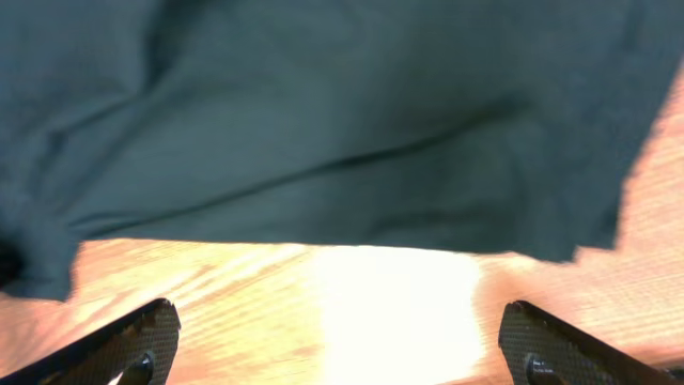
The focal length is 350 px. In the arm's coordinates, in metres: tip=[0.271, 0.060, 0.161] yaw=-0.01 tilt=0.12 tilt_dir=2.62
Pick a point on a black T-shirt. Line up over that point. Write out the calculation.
Black T-shirt: pixel (412, 123)
Going straight down, the gripper lands at: (365, 155)
Error right in the picture ≈ 0.031 m
Error up in the picture ≈ 0.024 m
Picture right, in the arm's axes = (cos(yaw), sin(yaw)) = (cos(-0.01), sin(-0.01)) = (1.000, -0.010)
Picture up, in the arm's axes = (-sin(yaw), cos(yaw)) = (0.010, 1.000)
Move = error right × picture right + error up × picture up = 0.031 × (1.000, -0.010) + 0.024 × (0.010, 1.000) = (0.031, 0.024) m
Goal = tip + move = (0.271, 0.060) + (0.031, 0.024) = (0.302, 0.084) m
Length of the move = √(0.031² + 0.024²) = 0.039 m
Lined up before moving (within 0.02 m)? 0.039 ≥ 0.02, so no
